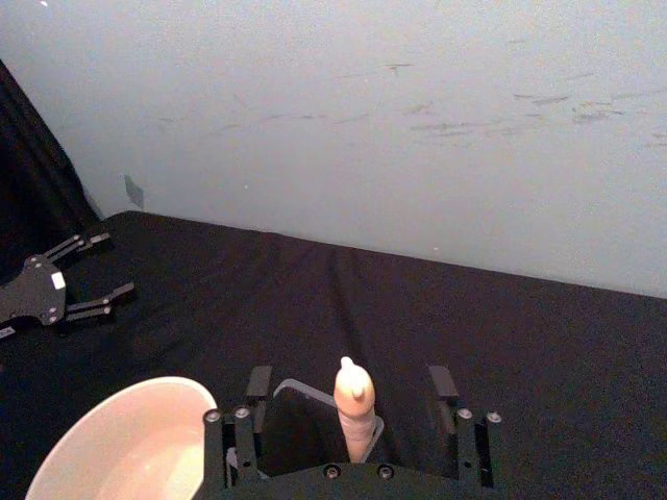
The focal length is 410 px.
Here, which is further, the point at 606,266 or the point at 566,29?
the point at 606,266

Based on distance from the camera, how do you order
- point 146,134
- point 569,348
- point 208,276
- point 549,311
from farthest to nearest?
point 146,134 > point 208,276 > point 549,311 > point 569,348

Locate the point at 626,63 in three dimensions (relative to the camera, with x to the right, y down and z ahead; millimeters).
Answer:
(207, -131, 285)

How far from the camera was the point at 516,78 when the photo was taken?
327mm

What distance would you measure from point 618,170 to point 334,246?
1.061ft

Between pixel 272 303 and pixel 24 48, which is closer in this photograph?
pixel 272 303

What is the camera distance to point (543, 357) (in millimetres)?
338

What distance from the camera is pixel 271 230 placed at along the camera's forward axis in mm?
629

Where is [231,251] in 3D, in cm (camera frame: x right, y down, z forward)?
(-14.8, 0.2, 60.9)

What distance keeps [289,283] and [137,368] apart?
193 mm

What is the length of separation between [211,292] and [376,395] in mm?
280

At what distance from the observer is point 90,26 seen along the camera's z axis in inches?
22.82

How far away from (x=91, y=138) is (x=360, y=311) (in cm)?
65.4

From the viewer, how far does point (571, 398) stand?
0.30 metres

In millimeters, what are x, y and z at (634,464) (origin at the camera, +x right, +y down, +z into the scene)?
(194, 137, 261)

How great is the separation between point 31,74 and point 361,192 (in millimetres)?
693

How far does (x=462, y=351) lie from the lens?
36.3cm

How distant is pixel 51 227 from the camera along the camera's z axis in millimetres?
899

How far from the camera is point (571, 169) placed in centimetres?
34.5

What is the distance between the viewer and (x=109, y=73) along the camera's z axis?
620 millimetres

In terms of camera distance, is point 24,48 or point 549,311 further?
point 24,48

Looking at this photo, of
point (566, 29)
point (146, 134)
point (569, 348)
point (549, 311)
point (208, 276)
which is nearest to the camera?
point (566, 29)
